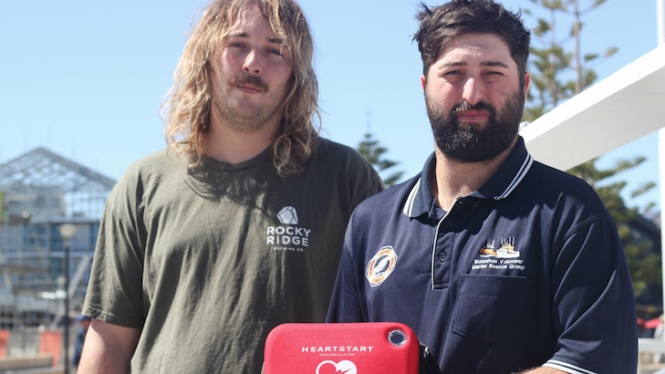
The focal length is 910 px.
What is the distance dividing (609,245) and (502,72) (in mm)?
484

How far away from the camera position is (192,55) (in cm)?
293

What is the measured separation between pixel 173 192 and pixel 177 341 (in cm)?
46

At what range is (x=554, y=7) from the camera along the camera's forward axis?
1170 inches

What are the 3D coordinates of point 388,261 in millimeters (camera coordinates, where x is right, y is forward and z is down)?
(136, 2212, 182)

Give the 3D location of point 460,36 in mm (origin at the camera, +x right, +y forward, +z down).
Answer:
(306, 2167, -359)

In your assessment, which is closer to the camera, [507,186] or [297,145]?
[507,186]

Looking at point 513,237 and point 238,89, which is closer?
point 513,237

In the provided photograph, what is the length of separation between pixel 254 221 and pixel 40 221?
75.1 metres

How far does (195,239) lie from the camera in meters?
2.72

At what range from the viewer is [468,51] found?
2.14 m

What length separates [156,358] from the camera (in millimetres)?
2709

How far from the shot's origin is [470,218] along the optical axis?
84.4 inches

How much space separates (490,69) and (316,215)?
0.82 m

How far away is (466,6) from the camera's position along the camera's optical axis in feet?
7.21

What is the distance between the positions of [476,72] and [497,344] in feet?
2.07

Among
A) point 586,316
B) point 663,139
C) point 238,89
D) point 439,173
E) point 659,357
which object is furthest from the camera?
point 659,357

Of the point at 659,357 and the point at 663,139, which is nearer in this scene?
the point at 663,139

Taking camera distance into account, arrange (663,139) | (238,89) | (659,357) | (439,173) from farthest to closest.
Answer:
1. (659,357)
2. (663,139)
3. (238,89)
4. (439,173)

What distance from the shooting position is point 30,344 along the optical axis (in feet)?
99.5

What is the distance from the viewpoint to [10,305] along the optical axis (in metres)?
54.3

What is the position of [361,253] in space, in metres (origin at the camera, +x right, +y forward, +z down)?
(0.07, 2.32, 0.17)

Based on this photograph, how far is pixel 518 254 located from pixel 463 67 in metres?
0.47
